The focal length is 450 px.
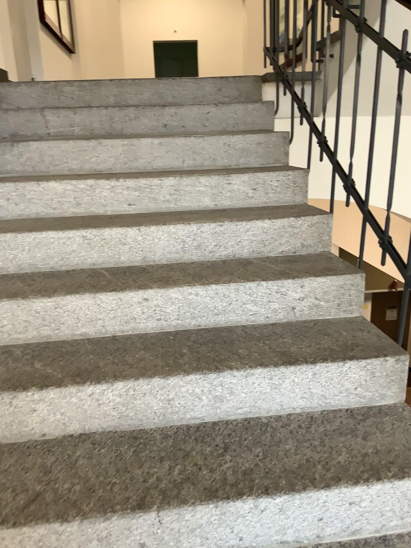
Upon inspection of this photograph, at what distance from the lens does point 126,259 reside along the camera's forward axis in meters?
1.73

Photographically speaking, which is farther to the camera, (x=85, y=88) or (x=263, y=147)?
(x=85, y=88)

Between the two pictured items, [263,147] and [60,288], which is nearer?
[60,288]

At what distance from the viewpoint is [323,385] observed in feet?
4.33

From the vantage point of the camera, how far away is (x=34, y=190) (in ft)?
6.49

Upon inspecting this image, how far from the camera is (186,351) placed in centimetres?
138

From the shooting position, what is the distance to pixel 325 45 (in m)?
2.54

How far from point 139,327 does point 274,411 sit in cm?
51

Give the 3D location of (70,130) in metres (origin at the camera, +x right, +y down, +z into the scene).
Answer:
(-0.69, -0.71, 2.35)

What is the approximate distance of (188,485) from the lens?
1.06 metres

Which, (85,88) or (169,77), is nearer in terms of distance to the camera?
(85,88)

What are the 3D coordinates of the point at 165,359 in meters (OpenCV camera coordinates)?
(-0.12, 0.27, 1.34)

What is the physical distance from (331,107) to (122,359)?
212 cm

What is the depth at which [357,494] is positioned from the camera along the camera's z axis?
1.09m

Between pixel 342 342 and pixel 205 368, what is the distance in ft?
1.51

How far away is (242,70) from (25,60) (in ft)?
4.87

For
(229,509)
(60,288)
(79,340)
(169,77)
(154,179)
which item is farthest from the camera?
(169,77)

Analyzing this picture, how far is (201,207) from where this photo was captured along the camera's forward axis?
1.98 metres

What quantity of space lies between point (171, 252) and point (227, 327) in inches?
15.2

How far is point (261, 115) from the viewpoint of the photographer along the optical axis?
260cm

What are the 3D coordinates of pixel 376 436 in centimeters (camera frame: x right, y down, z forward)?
(45, 44, 119)

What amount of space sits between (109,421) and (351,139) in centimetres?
174

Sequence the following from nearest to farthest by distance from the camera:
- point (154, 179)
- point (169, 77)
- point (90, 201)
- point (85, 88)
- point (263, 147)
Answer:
point (90, 201) < point (154, 179) < point (263, 147) < point (85, 88) < point (169, 77)
